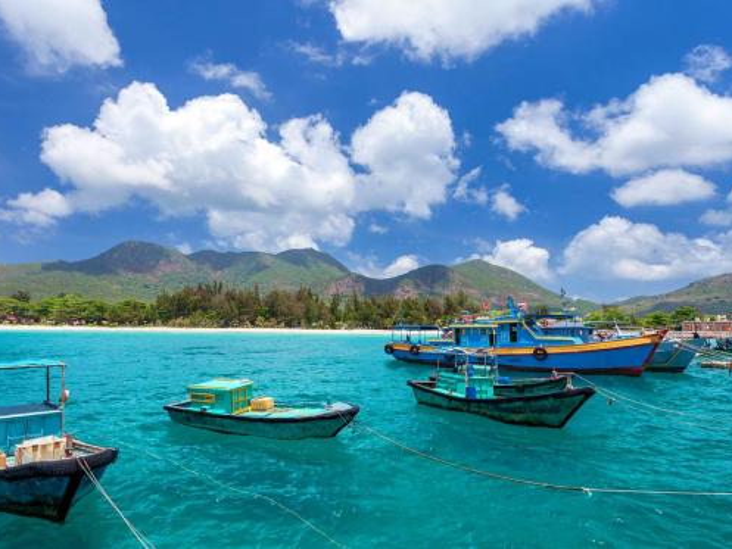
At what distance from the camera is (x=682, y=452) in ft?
65.9

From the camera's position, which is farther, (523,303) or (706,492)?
(523,303)

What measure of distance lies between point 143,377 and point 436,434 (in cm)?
2754

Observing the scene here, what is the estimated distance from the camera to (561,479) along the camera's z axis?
634 inches

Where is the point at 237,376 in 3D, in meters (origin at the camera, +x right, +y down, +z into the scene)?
(-12.01, 9.48, 41.20)

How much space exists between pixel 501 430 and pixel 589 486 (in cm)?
699

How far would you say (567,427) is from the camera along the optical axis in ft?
77.7

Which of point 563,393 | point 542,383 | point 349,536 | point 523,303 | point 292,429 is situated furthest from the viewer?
point 523,303

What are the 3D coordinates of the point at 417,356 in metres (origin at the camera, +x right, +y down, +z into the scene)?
(5.86, 9.81, 54.44)

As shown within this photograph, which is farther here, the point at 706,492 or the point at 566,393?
the point at 566,393

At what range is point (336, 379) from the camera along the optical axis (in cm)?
4094

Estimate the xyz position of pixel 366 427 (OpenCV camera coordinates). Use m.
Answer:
(-0.08, 7.21, 21.39)

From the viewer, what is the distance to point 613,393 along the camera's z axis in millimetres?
34722

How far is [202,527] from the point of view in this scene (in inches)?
451

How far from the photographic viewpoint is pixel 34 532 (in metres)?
10.4

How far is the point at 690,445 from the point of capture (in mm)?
21319

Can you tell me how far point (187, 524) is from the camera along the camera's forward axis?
11.6 meters

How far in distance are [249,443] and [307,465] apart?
349 centimetres

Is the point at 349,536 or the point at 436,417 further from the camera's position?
the point at 436,417

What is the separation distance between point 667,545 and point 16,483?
15.9m

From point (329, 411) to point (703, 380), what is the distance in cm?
4080

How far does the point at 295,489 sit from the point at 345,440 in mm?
5893

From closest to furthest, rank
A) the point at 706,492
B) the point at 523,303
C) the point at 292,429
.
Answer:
the point at 706,492 → the point at 292,429 → the point at 523,303
